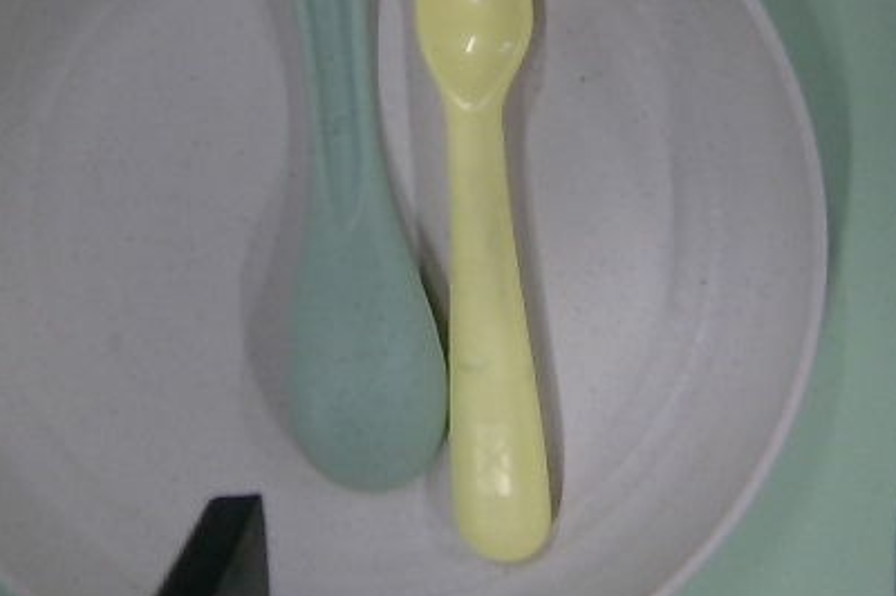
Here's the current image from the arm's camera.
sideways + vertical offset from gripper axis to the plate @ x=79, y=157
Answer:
left by 10.6 cm, up by 4.7 cm
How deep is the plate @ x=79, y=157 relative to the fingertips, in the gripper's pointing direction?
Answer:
approximately 7.5 cm
